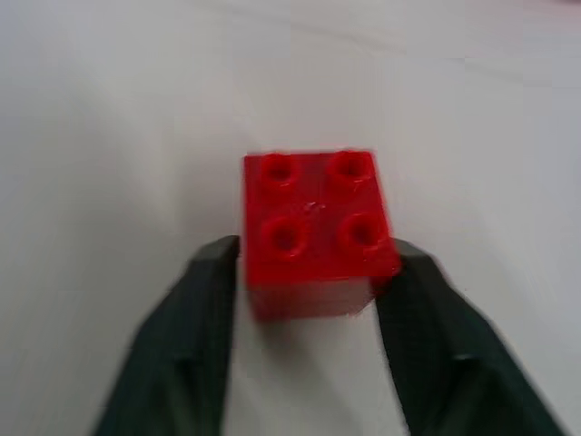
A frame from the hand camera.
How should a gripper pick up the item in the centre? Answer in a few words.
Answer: Grip it squarely by opposite sides.
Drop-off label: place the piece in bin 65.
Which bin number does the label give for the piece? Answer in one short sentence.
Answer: The label says bin 65.
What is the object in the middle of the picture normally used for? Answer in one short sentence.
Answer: It is normally snapped together with other pieces to build toy models.
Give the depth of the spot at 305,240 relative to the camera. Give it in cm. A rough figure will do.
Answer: 8 cm
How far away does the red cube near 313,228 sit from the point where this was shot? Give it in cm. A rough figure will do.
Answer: 8 cm
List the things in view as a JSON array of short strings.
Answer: ["red toy brick", "two black gripper fingers", "white surface"]
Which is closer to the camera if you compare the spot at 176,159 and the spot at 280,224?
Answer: the spot at 280,224
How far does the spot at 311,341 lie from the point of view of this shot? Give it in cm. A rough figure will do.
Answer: 10 cm
